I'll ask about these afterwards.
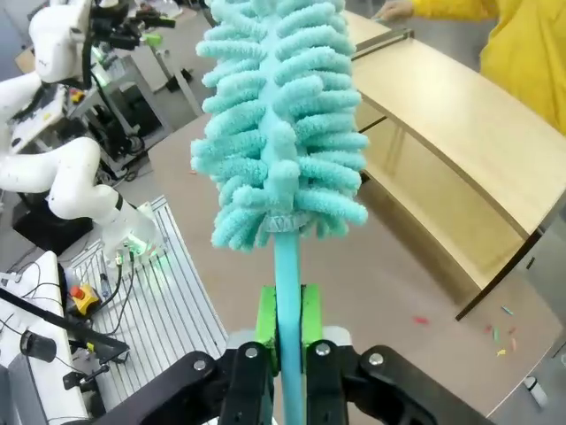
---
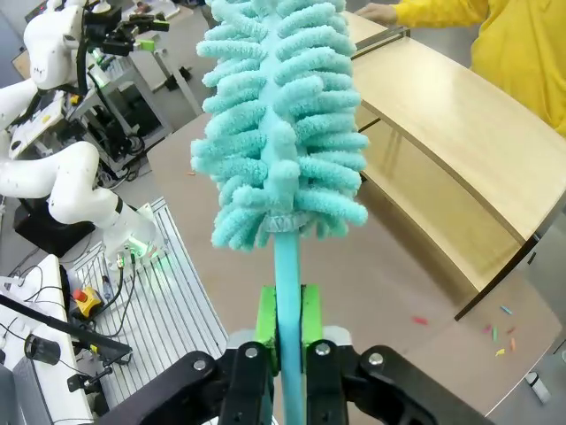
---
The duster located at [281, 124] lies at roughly 9.9 cm from the camera.
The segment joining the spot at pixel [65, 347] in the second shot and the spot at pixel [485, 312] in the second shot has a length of 112.4 cm.
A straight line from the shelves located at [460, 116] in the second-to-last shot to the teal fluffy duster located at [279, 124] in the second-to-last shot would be 38.8 cm long.
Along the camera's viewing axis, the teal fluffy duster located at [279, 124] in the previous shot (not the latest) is 10.1 cm out.
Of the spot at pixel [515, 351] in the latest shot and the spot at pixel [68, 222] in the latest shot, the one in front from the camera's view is the spot at pixel [515, 351] in the latest shot.
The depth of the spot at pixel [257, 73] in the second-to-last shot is 10.9 cm.
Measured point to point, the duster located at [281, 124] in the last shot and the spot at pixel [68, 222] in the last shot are 84.5 cm apart.
